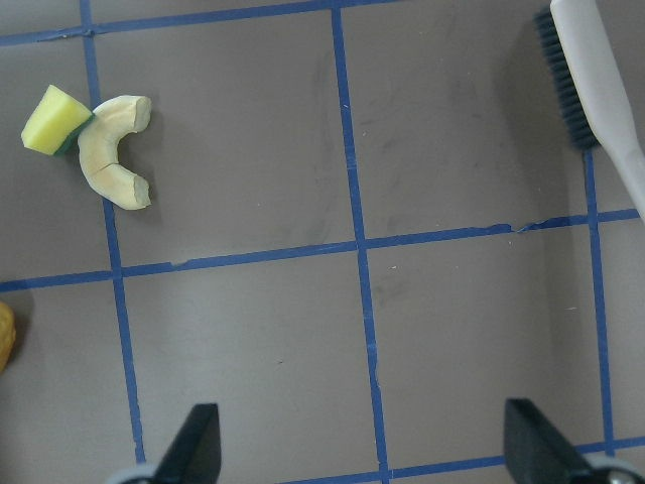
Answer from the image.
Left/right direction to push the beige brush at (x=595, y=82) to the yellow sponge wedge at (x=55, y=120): left.
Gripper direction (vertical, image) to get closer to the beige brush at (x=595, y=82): up.
